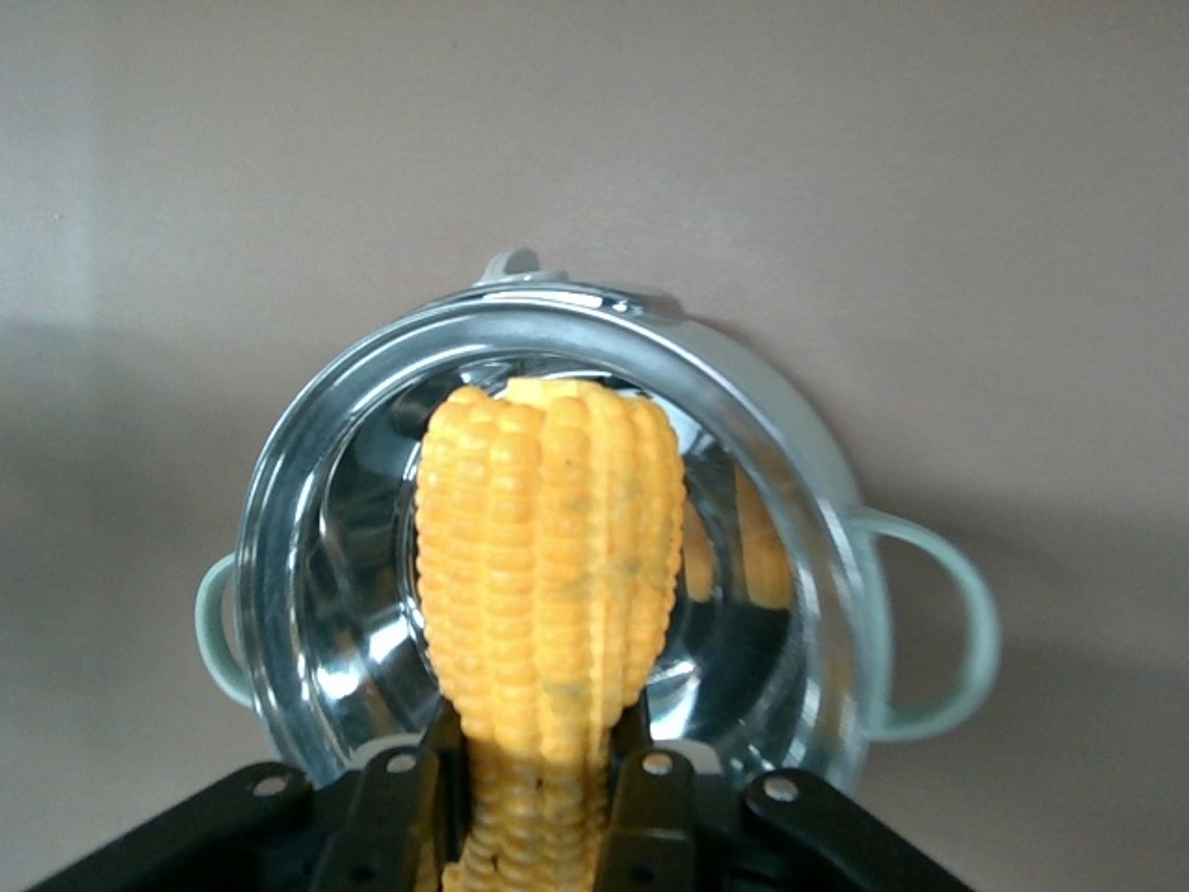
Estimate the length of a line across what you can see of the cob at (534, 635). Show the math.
Actual span ≈ 4.6 cm
Edges: (428, 635), (664, 635)
Span in pixels = 664 - 428 = 236 px
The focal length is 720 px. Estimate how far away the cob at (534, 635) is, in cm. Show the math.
Distance = focal length * actual span / span in pixels = 720 * 4.6 / 236 = 14.0 cm
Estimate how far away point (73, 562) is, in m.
0.49
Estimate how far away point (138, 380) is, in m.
0.46
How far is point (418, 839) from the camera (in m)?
0.09
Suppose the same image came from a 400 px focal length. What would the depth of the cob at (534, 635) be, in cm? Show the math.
Distance = focal length * actual span / span in pixels = 400 * 4.6 / 236 = 7.8 cm
